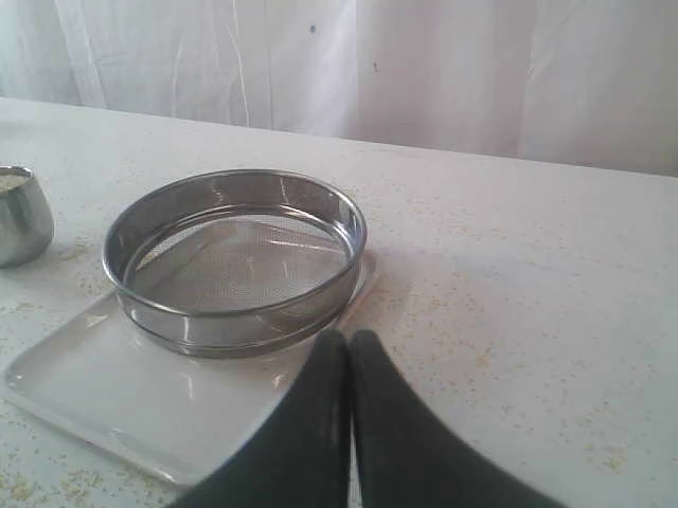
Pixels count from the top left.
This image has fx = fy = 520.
Where does the white tray at [117, 391] sit laterally compared with the fingertips? (Unit: centimeters) Count right as positive. -14.4
Advance the TCP 9 centimeters along its approach direction: would it remain short of the sieve at [238, 316]? yes
In the gripper's frame, what's the up/down move from the current aim to the white tray at [117, 391]? (Unit: centimeters) Use signs: + is down. 14.5
I need to line up with the sieve at [238, 316]. How far sideways? (Unit: centimeters) Use signs: + is right. -6.3
Please report the distance between the lens and the white tray at [117, 391]. (Unit: centimeters) 34.6
